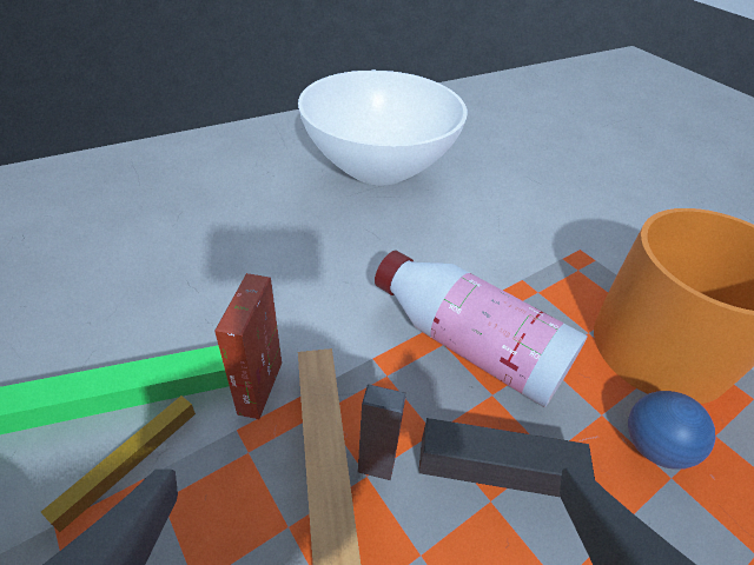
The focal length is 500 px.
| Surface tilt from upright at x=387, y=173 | 37° |
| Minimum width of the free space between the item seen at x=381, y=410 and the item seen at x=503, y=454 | 1.4 cm |
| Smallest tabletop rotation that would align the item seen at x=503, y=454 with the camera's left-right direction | 8° |
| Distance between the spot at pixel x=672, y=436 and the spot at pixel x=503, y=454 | 9.1 cm |
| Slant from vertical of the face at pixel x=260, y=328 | 0° |
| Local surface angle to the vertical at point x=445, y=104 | 18° |
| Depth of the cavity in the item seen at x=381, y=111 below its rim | 6.4 cm |
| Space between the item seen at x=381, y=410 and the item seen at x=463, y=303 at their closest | 7.7 cm |
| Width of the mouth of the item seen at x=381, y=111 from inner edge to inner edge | 14.7 cm |
